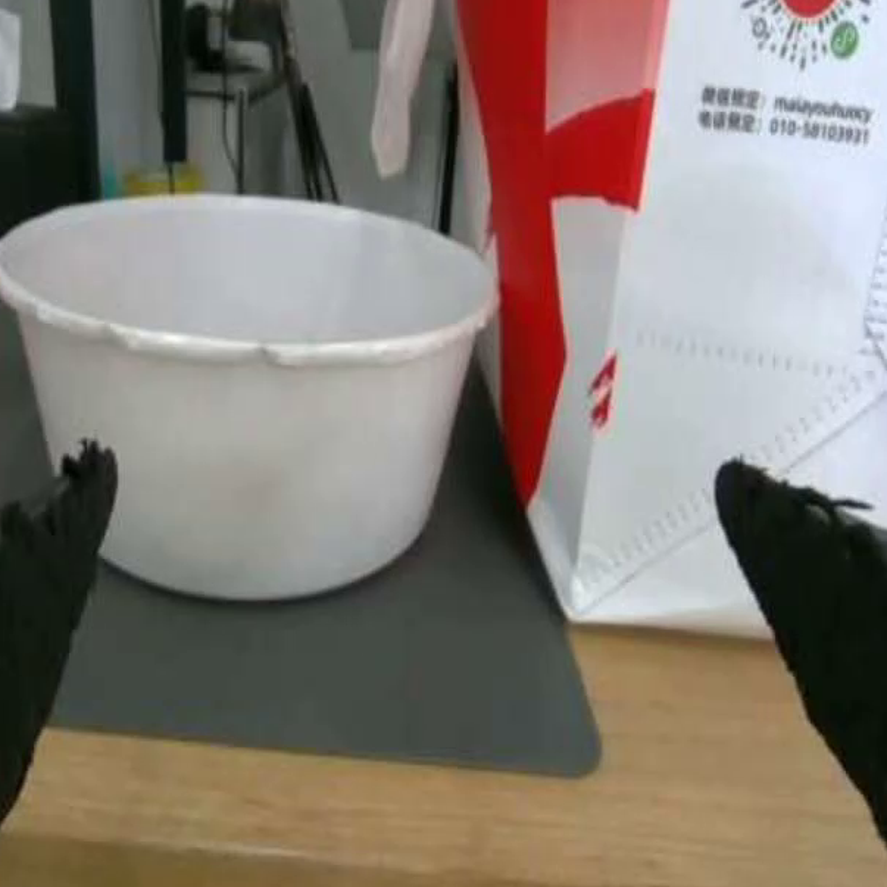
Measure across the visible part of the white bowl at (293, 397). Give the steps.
Actual span ≈ 17.6 cm
Endpoints: (36, 397), (461, 397)
Span in pixels = 461 − 36 = 425 px
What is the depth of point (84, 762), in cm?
23.1
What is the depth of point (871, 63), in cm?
23.0
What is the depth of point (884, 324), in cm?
25.6
